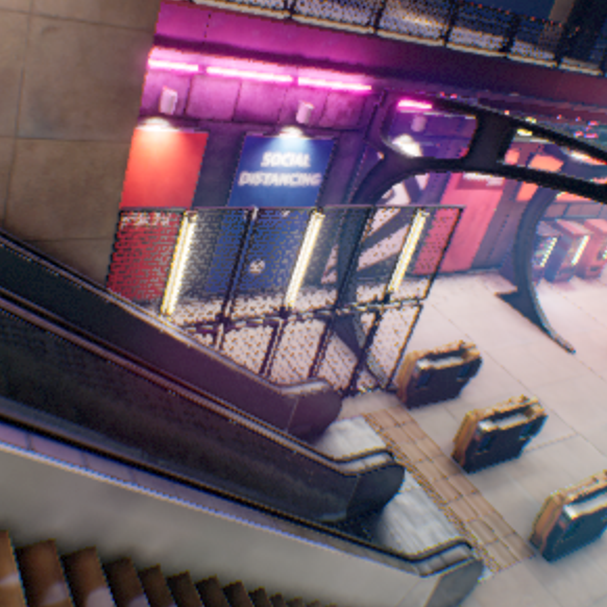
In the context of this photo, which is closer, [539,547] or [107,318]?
[107,318]

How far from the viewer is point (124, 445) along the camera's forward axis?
8.30m

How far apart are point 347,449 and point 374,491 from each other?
1.65 meters

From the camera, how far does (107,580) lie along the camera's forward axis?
565 cm

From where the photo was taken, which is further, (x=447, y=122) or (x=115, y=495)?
(x=447, y=122)

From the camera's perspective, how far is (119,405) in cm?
789

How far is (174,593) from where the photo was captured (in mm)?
6618

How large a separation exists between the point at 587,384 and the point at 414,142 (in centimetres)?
805

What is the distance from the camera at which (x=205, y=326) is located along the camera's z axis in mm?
11753

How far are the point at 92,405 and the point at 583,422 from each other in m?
13.6

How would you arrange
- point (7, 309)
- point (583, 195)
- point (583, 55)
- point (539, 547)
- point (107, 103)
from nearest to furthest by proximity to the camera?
point (7, 309), point (107, 103), point (583, 195), point (539, 547), point (583, 55)

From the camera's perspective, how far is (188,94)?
13266 mm

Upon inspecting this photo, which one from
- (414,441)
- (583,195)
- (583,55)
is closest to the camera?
(583,195)

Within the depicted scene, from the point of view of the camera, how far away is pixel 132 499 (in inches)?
227

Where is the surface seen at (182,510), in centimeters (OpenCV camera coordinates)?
(-108, 174, 623)

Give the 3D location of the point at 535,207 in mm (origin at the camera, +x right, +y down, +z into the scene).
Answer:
(7019, -3064, 20495)

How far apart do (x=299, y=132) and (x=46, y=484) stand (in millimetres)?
11802

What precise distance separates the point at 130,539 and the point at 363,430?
9.16 metres

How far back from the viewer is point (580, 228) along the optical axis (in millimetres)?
23786

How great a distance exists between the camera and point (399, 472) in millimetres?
12728

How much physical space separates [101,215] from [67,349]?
2691 mm

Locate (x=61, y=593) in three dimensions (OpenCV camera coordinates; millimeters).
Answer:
(-1764, 2028, 5193)

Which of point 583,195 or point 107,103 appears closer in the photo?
point 107,103
